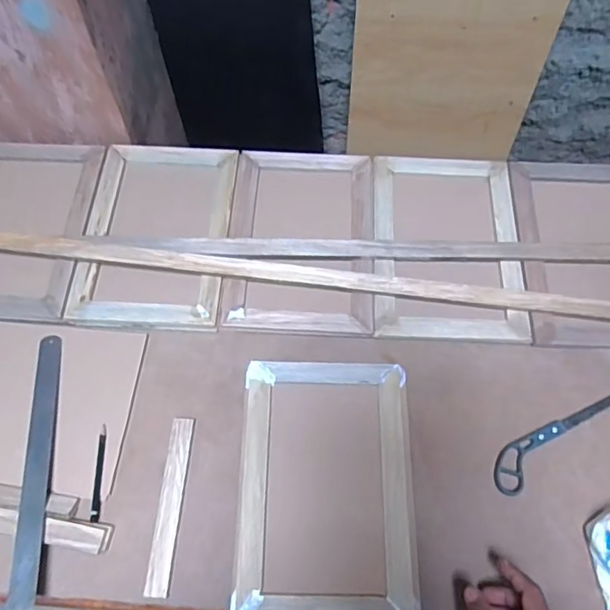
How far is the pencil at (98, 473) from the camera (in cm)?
65.8
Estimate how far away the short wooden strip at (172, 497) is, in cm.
64.2
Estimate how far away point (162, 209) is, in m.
0.779
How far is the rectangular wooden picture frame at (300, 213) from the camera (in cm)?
78.6
